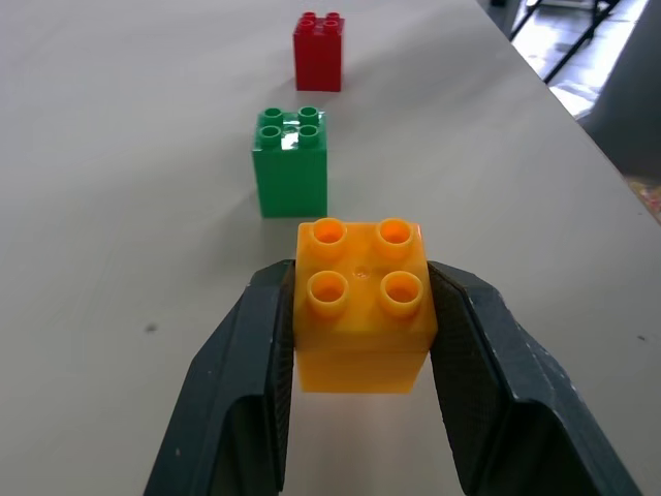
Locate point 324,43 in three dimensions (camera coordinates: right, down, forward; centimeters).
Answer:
(-0.4, -13.8, 27.2)

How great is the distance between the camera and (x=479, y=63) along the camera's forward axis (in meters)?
0.321

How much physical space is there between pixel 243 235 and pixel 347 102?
0.140 metres

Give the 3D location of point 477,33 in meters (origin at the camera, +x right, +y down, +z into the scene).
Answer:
(0.132, -0.194, 0.362)

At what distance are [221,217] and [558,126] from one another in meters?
0.215

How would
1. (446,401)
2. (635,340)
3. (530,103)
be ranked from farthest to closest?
(530,103)
(635,340)
(446,401)

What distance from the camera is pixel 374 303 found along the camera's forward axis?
91 mm

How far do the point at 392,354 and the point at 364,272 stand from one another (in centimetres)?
2.0

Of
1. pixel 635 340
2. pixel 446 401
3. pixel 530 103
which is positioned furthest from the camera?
pixel 530 103

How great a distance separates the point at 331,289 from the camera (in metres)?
0.091

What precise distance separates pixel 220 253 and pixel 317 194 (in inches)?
2.10

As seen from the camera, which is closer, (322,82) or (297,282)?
(297,282)

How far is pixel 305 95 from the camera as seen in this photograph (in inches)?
11.64

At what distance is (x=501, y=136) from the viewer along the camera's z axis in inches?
9.85

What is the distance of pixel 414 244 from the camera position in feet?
0.329

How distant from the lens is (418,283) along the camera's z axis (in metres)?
0.087

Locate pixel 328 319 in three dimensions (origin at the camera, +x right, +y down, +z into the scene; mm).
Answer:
(0, 15, 88)

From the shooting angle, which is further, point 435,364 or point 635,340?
point 635,340

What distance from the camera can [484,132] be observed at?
0.253 meters

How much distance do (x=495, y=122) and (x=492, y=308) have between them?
22.4 centimetres

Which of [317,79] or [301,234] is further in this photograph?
[317,79]

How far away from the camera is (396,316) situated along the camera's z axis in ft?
0.288
